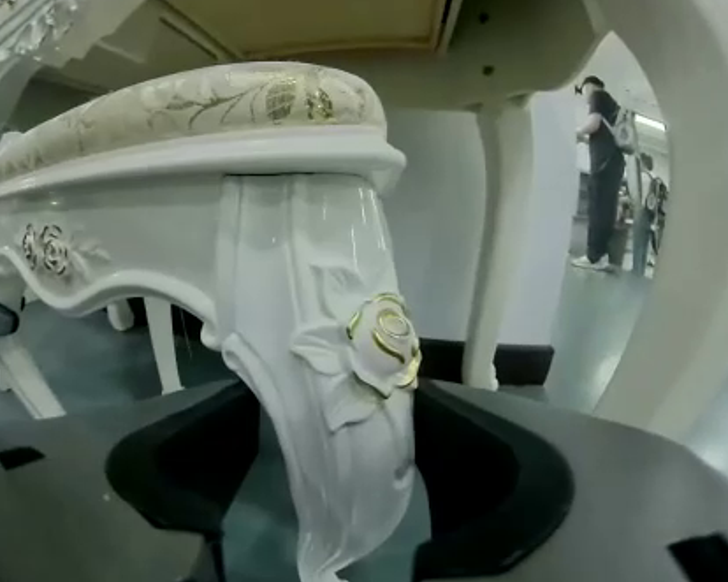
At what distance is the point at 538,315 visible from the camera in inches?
18.20

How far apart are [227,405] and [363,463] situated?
0.138 feet

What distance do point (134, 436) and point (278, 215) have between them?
6.7cm

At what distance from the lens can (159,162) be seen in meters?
0.06

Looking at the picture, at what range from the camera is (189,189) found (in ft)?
0.22

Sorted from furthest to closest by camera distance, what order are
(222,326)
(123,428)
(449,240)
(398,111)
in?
(449,240) > (398,111) > (222,326) > (123,428)

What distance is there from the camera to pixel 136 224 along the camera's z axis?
0.07 meters

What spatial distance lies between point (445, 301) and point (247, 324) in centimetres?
45.0

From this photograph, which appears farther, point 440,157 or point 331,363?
point 440,157

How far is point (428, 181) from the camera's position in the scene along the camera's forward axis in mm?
400

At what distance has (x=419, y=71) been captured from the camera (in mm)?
304

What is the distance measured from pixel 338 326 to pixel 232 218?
0.138 feet

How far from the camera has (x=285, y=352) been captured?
0.231ft

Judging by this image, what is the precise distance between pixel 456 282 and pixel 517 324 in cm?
15.1

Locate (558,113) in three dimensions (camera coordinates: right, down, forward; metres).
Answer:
(0.303, -0.255, 0.301)

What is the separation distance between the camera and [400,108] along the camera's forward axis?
336mm

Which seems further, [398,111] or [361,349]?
[398,111]

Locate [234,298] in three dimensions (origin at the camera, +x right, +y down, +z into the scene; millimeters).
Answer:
(-37, 3, 72)

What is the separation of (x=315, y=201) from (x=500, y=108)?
1.165 ft

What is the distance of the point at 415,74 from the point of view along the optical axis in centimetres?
30.8

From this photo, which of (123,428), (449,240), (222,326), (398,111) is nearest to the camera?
(123,428)

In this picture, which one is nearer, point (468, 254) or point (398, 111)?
point (398, 111)

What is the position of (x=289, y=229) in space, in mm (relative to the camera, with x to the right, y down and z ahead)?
(-20, -16, 68)
